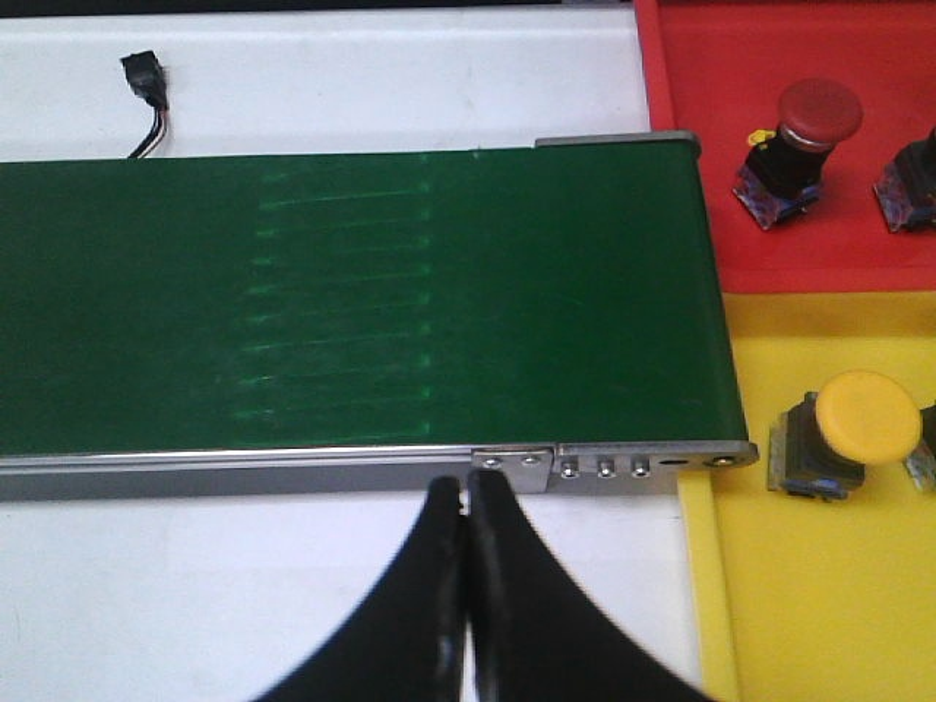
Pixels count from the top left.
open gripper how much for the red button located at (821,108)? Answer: It's about 3.7 centimeters across.
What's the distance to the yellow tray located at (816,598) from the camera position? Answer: 32.0 centimeters, roughly.
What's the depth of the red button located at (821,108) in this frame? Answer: It's roughly 34.1 centimeters from the lens.
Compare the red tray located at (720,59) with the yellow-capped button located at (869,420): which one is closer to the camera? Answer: Should be the yellow-capped button.
